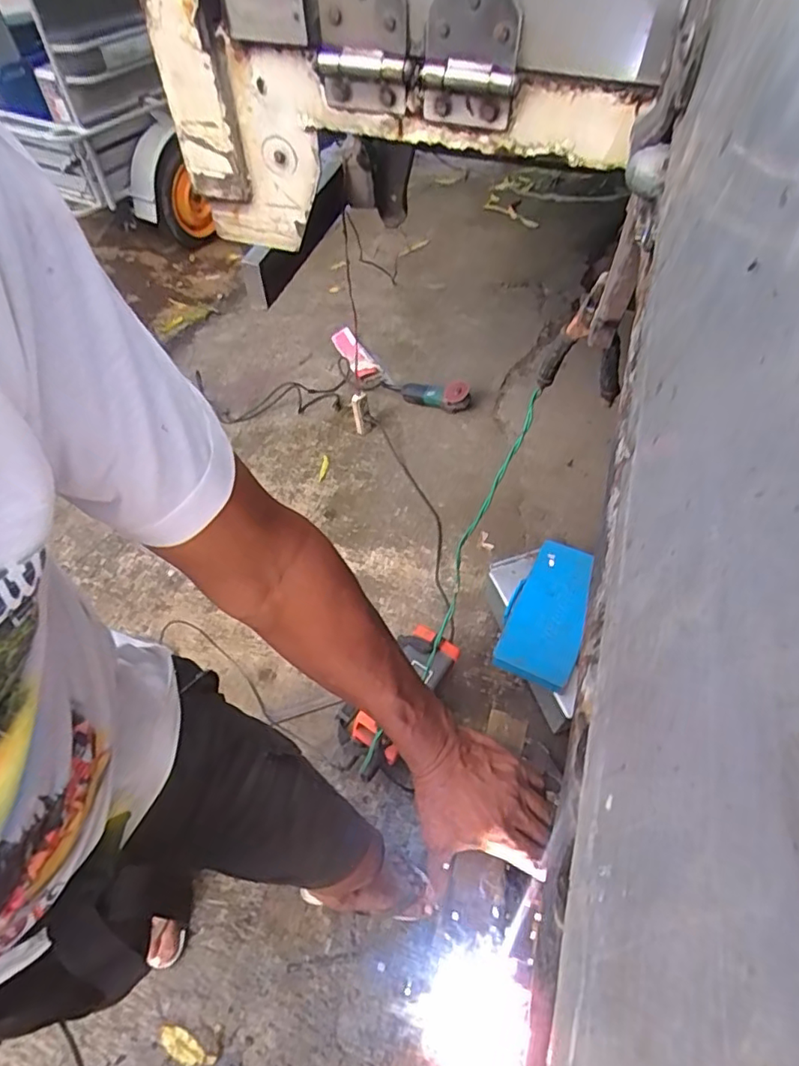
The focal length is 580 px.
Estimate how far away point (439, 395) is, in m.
1.815
